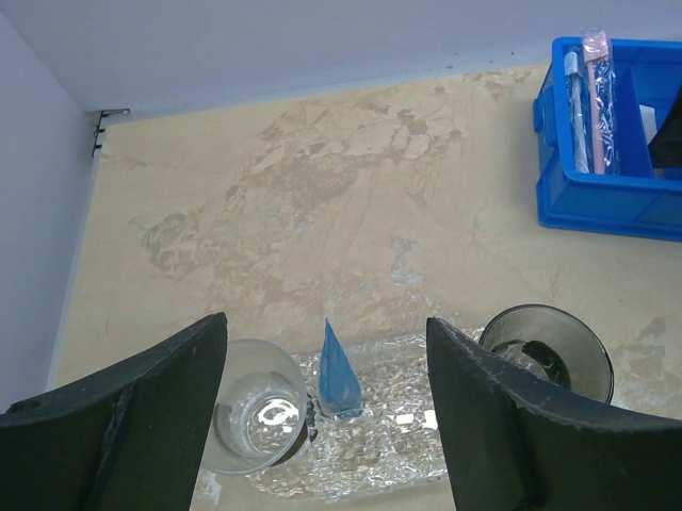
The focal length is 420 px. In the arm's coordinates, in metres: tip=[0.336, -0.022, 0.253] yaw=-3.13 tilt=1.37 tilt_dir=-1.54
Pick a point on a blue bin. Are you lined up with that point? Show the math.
Blue bin: pixel (635, 202)
Where the gripper would land, going straight down: (353, 411)
Offset right in the picture ≈ 0.261 m
Offset up in the picture ≈ 0.180 m
Picture right, in the arm's axes = (cos(yaw), sin(yaw)) = (cos(-3.13), sin(-3.13)) = (-1.000, -0.012)
Picture up, in the arm's axes = (-sin(yaw), cos(yaw)) = (0.012, -1.000)
Move = offset right × picture right + offset up × picture up = 0.261 × (-1.000, -0.012) + 0.180 × (0.012, -1.000) = (-0.259, -0.183) m
Target = tip + move = (0.336, -0.022) + (-0.259, -0.183) = (0.077, -0.205) m
Distance to move = √((-0.259)² + (-0.183)²) = 0.317 m
Lined up (within 0.02 m)? 0.317 ≥ 0.02, so no
